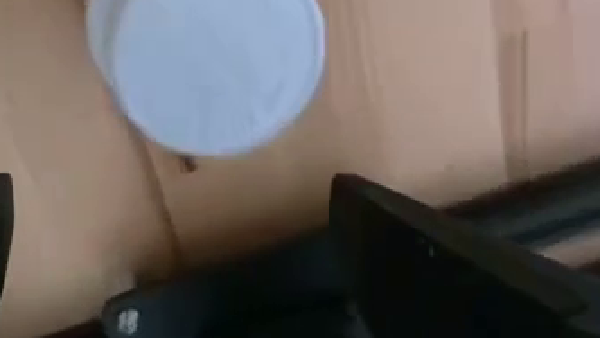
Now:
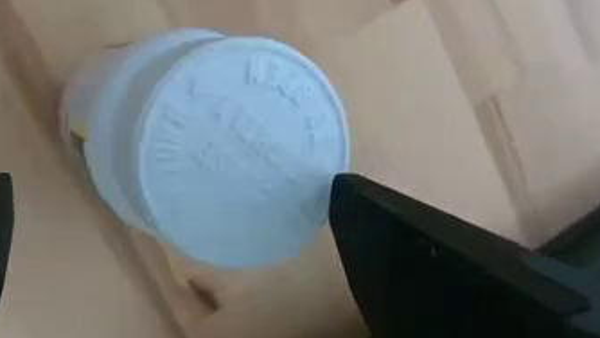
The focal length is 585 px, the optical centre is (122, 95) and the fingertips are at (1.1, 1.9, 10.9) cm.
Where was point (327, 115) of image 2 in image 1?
[307, 36]
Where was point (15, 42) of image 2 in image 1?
out of view
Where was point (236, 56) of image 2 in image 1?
out of view
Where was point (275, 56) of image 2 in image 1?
out of view
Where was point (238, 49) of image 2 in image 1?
out of view
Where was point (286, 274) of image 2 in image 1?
[269, 151]
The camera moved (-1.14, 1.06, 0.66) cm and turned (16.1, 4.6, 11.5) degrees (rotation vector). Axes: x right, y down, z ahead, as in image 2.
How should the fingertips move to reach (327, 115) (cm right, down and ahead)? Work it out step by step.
Same point in image 1: (307, 36)
Lens distortion: small
Corrected for the turn = (307, 36) rotated by (-16.1, -4.6, -11.5) degrees = (258, 169)
Disparity in x = 258 - 327 = -69 px
Pixels from centre = 258 - 122 = 136 px
Depth = (focal length · move right - pixels from centre · move ahead) / disparity = (585 · (-1.14) - 136 · 0.66) / (-69) = (-666.9 - 89.76) / (-69) = -756.66 / (-69) = 11.0 cm
Right of the camera = (x - centre x) · depth / focal length = (327 - 122) · 11.0 / 585 = 3.9 cm
Down from the camera = (y - centre y) · depth / focal length = (115 - 95) · 11.0 / 585 = 0.4 cm
From the fingertips = (right, down, depth) - fingertips = (3.9, 0.4, 11.0) - (1.1, 1.9, 10.9) = (2.8, -1.5, 0.1) cm
If I closed now, would that point be between the fingertips? maybe
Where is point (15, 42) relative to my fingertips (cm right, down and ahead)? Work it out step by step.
Same point in image 1: out of view, so can't triangulate
Estimated depth ≈ 18.3 cm
Right of the camera = (x - centre x) · depth / focal length = (15 - 122) · 18.3 / 585 = -3.3 cm
Down from the camera = (y - centre y) · depth / focal length = (42 - 95) · 18.3 / 585 = -1.7 cm
From the fingertips = (right, down, depth) - fingertips = (-3.3, -1.7, 18.3) - (1.1, 1.9, 10.9) = (-4.4, -3.6, 7.4) cm
If I closed now, would that point be between the fingertips? no
